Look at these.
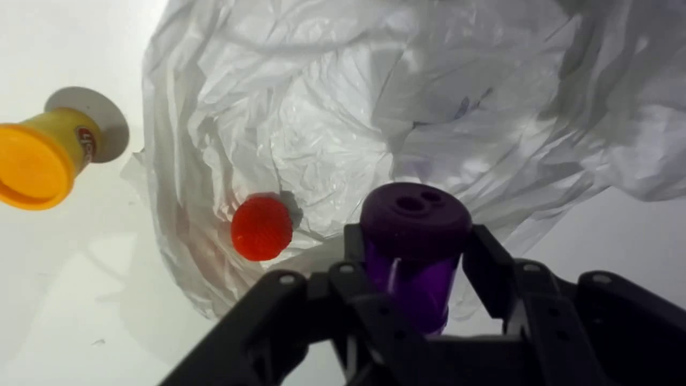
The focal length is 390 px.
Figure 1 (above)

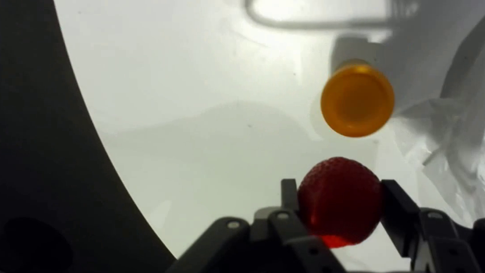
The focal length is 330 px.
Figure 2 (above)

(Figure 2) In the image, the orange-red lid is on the right.
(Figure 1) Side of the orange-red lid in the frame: left.
